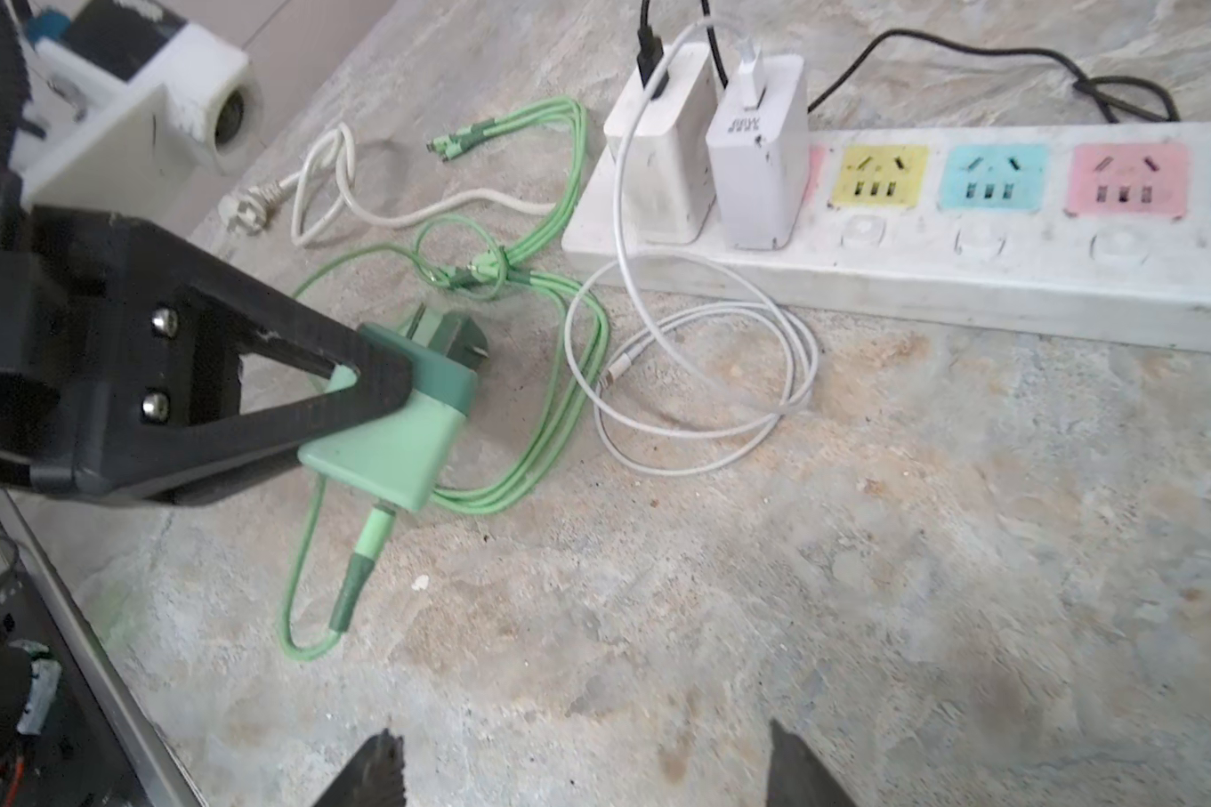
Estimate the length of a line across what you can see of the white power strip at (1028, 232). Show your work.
True span ≈ 8.3 cm
Endpoints: (1026, 126), (1031, 331)
Span in the image = √((1031 - 1026)² + (331 - 126)²) = 205 px
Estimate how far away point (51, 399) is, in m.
0.14
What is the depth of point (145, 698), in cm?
31.6
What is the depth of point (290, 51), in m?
0.60
